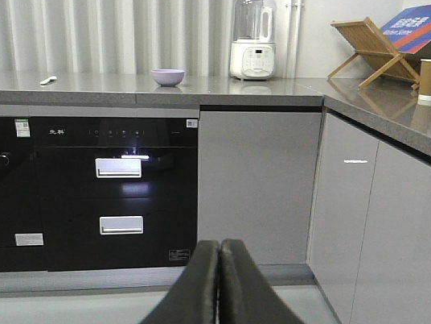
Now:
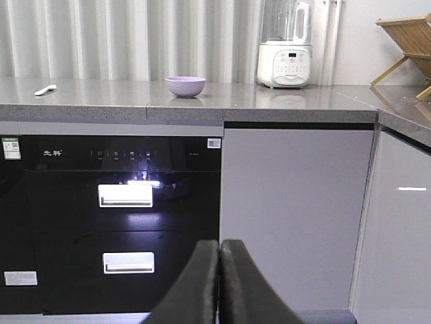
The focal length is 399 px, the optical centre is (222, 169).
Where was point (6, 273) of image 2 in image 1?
[16, 235]
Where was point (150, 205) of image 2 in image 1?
[139, 175]
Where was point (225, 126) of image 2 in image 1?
[201, 109]
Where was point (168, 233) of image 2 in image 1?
[155, 199]
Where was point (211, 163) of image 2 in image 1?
[189, 140]
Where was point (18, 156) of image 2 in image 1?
[28, 134]
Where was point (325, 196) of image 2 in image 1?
[284, 167]
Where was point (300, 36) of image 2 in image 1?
[265, 35]
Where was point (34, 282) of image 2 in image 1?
[41, 243]
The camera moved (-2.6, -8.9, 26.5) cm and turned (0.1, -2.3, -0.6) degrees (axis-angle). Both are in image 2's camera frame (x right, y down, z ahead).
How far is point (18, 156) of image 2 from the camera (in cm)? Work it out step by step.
In image 1: (28, 134)
Lens distortion: small
Corrected for the turn = (28, 134) rotated by (-0.1, 2.3, 0.6) degrees = (48, 133)
Parallax in x = 48 - 18 = 30 px
Pixels from centre = 48 - 222 = -174 px
Depth = (focal length * move right - pixels from centre * move ahead) / parallax = (399 * (-2.6) - (-174) * 26.5) / 30 = (-1037.4 - (-4611)) / 30 = 3573.6 / 30 = 119.1 cm
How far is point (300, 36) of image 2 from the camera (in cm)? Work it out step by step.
In image 1: (265, 35)
Lens distortion: small
Corrected for the turn = (265, 35) rotated by (-0.1, 2.3, 0.6) degrees = (283, 36)
Parallax in x = 283 - 300 = -17 px
Pixels from centre = 283 - 222 = 61 px
Depth = (focal length * move right - pixels from centre * move ahead) / parallax = (399 * (-2.6) - 61 * 26.5) / (-17) = (-1037.4 - 1616.5) / (-17) = -2653.9 / (-17) = 156.1 cm
